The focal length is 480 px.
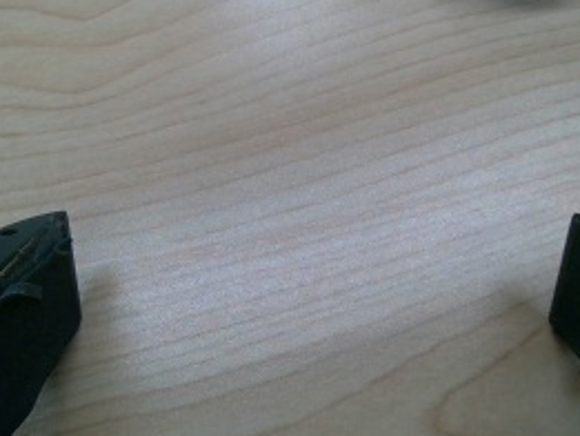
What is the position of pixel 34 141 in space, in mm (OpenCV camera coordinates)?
(-60, -18, 110)

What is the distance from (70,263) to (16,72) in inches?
2.63

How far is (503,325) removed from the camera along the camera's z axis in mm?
96

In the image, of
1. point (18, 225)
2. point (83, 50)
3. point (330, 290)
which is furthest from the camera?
point (83, 50)

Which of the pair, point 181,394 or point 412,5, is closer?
point 181,394

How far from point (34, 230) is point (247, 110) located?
0.190 feet

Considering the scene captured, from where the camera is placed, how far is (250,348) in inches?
3.64

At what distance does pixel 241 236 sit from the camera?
0.102 metres

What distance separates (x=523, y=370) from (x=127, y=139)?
0.096 meters

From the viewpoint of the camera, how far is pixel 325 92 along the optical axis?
0.119 metres

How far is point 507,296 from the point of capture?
0.325ft

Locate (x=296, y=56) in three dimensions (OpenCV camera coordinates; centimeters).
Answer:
(0.1, -4.1, 12.3)

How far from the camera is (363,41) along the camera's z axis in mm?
126

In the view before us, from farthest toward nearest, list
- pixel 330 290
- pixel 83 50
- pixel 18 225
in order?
pixel 83 50, pixel 330 290, pixel 18 225

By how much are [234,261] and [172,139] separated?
34 millimetres

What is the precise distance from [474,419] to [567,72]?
89mm

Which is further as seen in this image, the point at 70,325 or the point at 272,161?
the point at 272,161

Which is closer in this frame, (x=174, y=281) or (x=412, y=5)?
(x=174, y=281)

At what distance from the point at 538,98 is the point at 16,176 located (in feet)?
0.409

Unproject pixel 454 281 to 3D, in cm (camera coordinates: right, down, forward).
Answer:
(3.3, 1.3, 10.0)

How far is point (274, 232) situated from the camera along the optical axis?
0.103 metres

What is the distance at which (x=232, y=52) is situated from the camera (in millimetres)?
123

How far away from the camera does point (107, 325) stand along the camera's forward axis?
93 millimetres
